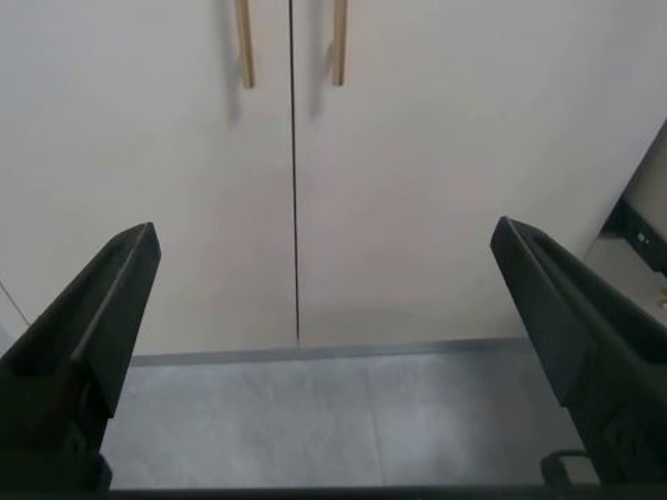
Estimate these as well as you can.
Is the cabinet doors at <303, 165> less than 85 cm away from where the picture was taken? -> yes
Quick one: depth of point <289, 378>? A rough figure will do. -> 80 cm
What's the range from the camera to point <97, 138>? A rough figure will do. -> 43 cm
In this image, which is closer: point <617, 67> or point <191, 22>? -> point <191, 22>
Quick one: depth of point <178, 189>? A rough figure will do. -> 49 cm
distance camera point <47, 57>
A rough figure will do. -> 37 cm
